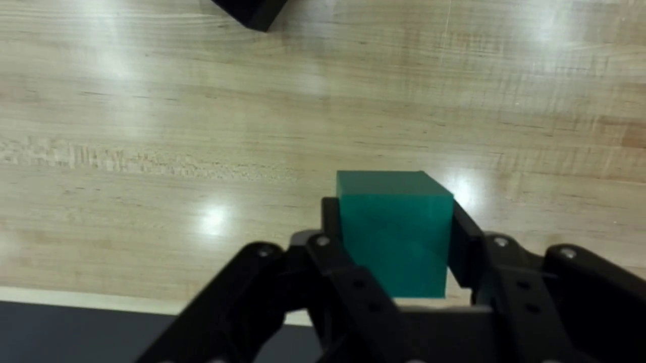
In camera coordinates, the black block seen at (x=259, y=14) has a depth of 217 mm.
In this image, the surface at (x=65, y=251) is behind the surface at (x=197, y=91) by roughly 55 mm.
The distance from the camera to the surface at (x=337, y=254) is 116 mm.
